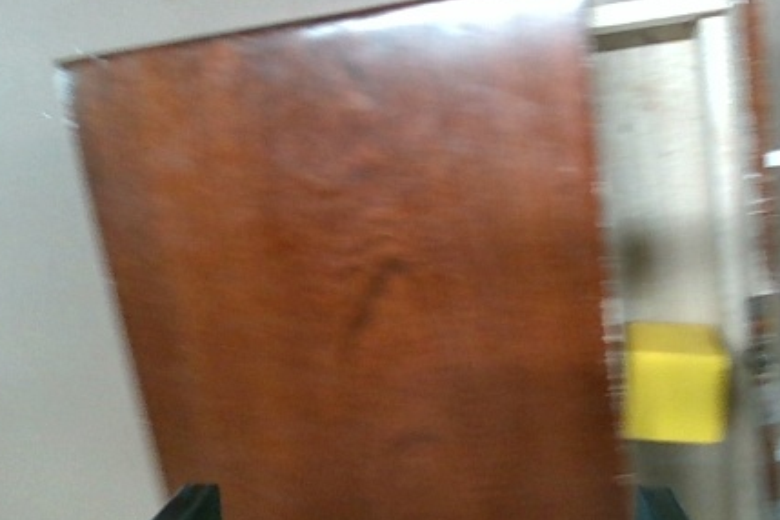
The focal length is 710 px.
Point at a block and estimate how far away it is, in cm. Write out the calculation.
Location: (677, 384)
Edge pixels: (674, 442), (680, 324)
Apparent size = sqrt((680 - 674)^2 + (442 - 324)^2) = 118 px
Real size ≈ 6.2 cm
Depth = focal length * real size / apparent size = 710 * 6.2 / 118 = 37.3 cm
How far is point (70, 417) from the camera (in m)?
0.656
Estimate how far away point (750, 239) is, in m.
0.330
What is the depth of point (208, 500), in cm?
14.7
